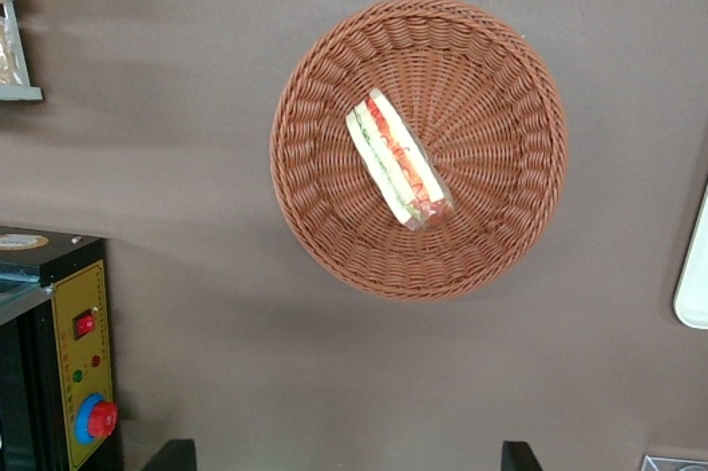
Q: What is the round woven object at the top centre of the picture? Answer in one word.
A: Basket
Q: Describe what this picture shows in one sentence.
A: A wrapped sandwich lies in a round brown wicker basket on a grey surface, with a black and yellow machine with a red knob at the left.
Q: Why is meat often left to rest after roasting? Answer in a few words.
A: To help it keep its juices
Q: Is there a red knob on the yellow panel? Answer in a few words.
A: Yes, there is.
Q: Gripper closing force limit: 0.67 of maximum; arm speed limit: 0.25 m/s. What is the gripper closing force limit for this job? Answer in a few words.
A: 0.67 of maximum
Q: Based on this wrist cam shot, is the basket at (348,234) left of where the TCP is now? Write 1 for yes and 0 for no.
A: 1
